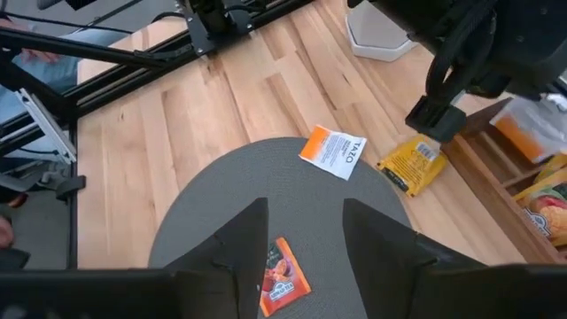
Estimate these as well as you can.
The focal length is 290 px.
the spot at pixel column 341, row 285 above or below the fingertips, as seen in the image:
below
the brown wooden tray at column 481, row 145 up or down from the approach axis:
down
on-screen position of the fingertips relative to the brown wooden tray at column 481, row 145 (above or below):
below
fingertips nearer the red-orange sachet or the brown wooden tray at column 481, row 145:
the red-orange sachet
